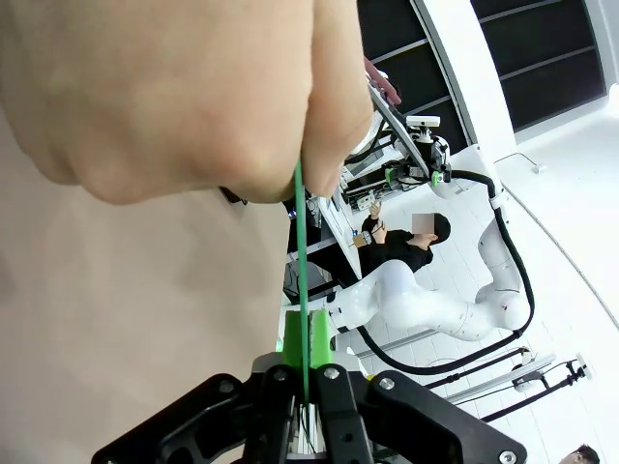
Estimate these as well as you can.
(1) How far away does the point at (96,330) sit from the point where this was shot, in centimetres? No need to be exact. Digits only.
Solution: 28
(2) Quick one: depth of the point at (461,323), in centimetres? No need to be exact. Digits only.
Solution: 86
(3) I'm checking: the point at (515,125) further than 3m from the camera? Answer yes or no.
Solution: yes
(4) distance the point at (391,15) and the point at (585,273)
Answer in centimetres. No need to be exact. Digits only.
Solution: 378
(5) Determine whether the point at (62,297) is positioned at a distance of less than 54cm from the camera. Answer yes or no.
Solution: yes
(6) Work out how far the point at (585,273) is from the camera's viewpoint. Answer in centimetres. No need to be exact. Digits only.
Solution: 265
